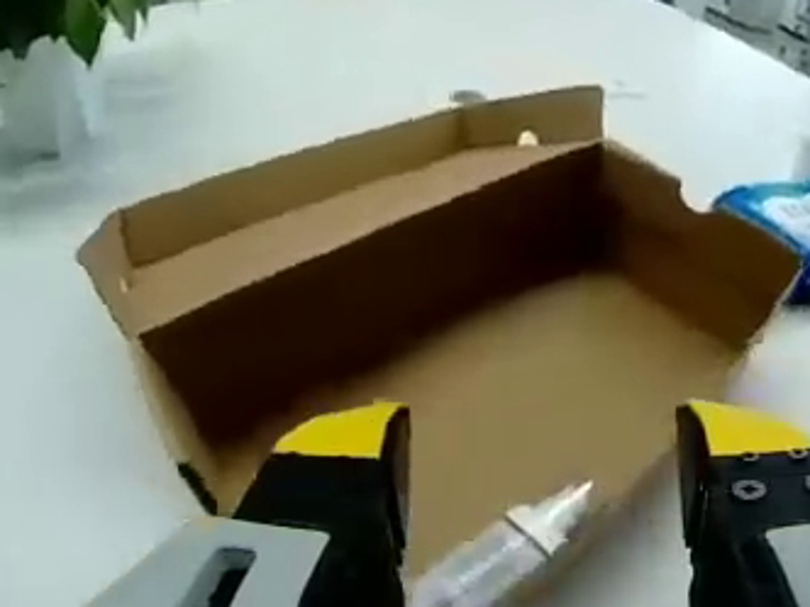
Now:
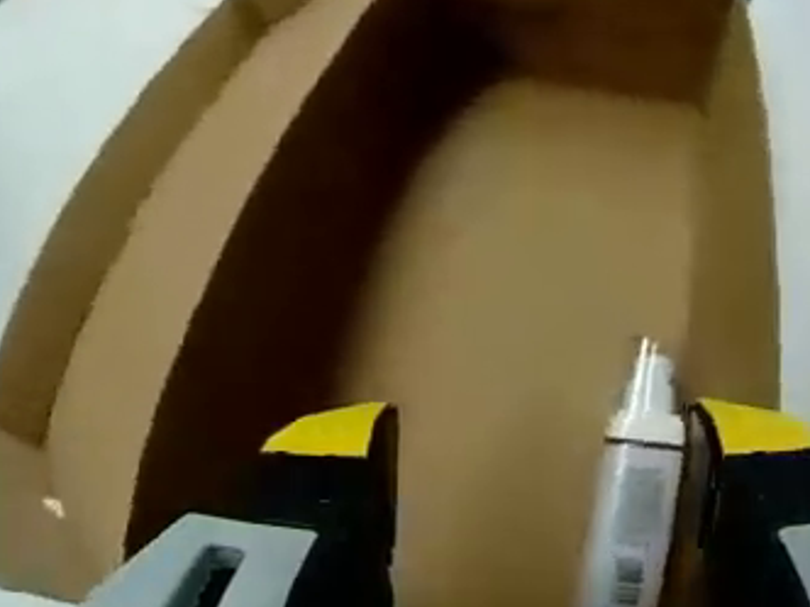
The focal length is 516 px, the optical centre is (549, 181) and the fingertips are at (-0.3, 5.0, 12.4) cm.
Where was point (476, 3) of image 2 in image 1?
[611, 206]
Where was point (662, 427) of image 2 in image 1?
[550, 538]
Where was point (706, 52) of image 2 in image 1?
[759, 314]
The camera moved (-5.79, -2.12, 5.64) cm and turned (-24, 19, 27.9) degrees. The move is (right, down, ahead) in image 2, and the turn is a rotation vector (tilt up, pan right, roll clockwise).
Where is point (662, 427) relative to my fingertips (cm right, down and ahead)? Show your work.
In image 1: (550, 538)
Lens distortion: too large to triangulate
Estimated depth ~ 15.9 cm
Right of the camera ~ 3.9 cm
Down from the camera ~ 8.4 cm
Offset = (right, down, depth) - fingertips = (3.9, 8.4, 15.9) - (-0.3, 5.0, 12.4) = (4.2, 3.4, 3.5) cm
Between the fingers? no
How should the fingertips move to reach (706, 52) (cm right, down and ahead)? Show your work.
In image 1: (759, 314)
Lens distortion: too large to triangulate
Estimated depth ~ 25.1 cm
Right of the camera ~ 8.1 cm
Down from the camera ~ -6.7 cm
Offset = (right, down, depth) - fingertips = (8.1, -6.7, 25.1) - (-0.3, 5.0, 12.4) = (8.4, -11.7, 12.7) cm
Between the fingers? no
